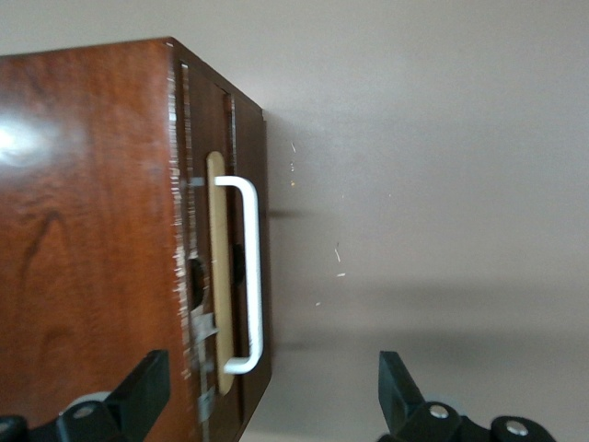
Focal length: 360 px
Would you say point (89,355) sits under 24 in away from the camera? Yes.
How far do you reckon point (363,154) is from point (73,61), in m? 0.292
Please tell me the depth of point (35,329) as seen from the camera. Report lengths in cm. 27.1
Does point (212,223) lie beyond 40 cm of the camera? No.
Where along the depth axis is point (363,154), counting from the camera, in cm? 41.9
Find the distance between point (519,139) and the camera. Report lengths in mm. 387
